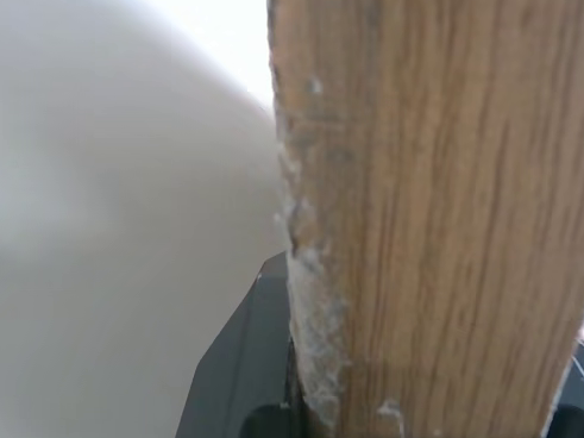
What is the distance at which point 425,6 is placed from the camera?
0.149ft

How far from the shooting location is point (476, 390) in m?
0.06

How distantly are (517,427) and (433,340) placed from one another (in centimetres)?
1.7

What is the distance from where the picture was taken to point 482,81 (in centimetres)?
4.7

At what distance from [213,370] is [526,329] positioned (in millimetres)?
41

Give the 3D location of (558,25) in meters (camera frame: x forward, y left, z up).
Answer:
(0.044, -0.026, 0.019)

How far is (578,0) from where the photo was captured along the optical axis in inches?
1.69

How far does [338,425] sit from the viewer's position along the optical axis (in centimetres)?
6.0

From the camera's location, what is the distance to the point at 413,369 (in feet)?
0.18

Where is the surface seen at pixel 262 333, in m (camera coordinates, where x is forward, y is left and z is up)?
(0.068, 0.004, -0.017)

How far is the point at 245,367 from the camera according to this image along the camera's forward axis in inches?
2.51

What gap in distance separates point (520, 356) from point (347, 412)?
22 mm

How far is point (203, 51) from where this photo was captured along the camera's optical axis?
0.16m

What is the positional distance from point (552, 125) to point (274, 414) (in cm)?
4.7

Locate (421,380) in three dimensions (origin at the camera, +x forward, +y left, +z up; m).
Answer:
(0.056, -0.016, -0.020)

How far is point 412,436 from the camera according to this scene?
5.8cm

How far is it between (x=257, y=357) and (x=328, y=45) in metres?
0.04
